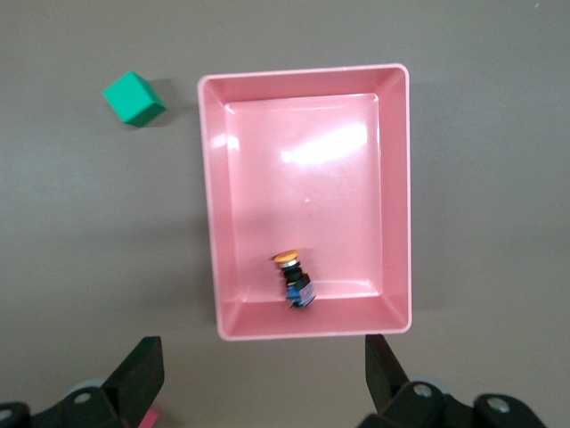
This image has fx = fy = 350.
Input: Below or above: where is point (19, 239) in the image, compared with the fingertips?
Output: Above
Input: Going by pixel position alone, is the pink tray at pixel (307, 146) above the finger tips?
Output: Yes
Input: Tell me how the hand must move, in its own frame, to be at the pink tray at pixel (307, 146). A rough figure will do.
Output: Right: 0.04 meters, up: 0.12 meters, forward: 0.35 meters
